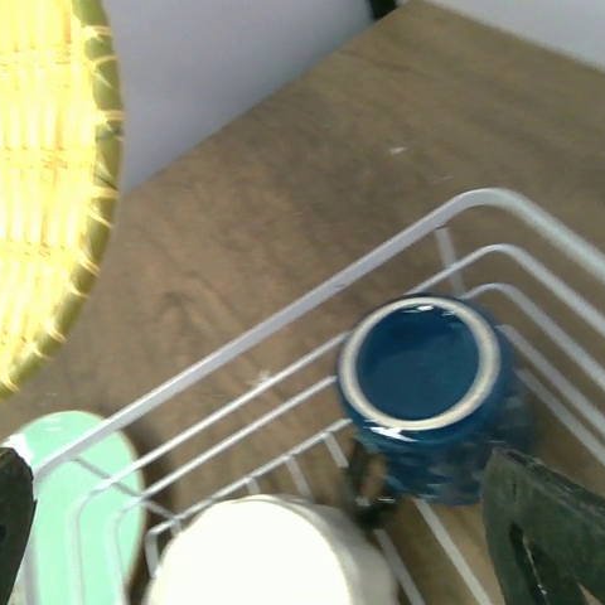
If a right-to-left scan line sweeps across the photo, does it pass the gripper after or before the dark blue mug?
A: after
B: before
Answer: A
Seen from the wrist camera, if a straight sideways move brings the gripper against the dark blue mug, which side of the dark blue mug, right or left, stays untouched?
A: left
B: right
Answer: B
